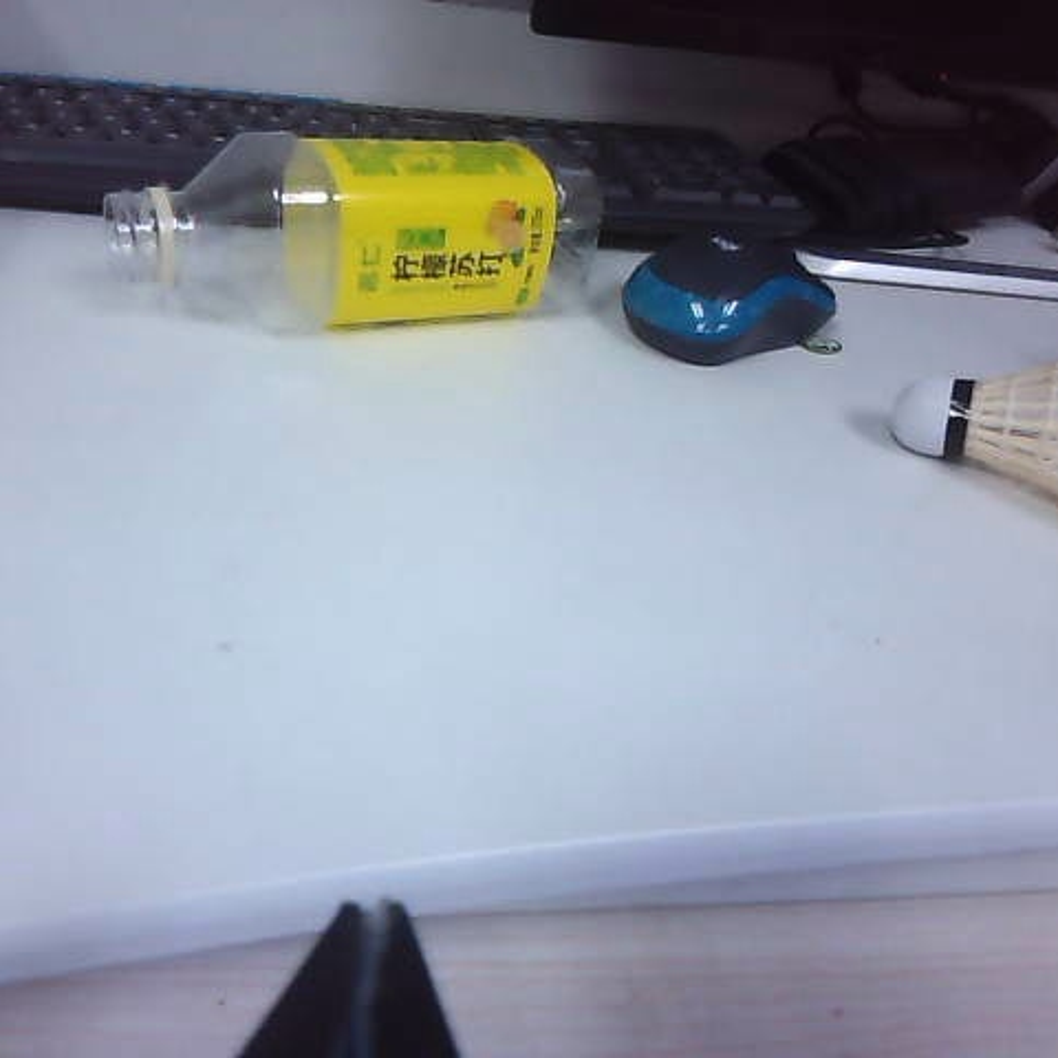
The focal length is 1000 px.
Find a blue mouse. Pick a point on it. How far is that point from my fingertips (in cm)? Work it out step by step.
Where the fingertips would meet: pixel (377, 932), depth ≈ 9.5 cm
Blue mouse: pixel (713, 298), depth ≈ 37.1 cm
Ahead = object depth − fingertip depth = 37.1 − 9.5 = 27.6 cm
Right of the fingertips ≈ 9.7 cm
Down from the fingertips ≈ -12.4 cm
Total distance = √(ahead² + right² + down²) = √(27.6² + 9.7² + (-12.4)²) = 31.8 cm
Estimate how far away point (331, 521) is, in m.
0.275
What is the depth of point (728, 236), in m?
0.391
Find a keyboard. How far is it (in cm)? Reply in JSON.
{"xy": [27, 142], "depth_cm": 41.7}
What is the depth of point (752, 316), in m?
0.375
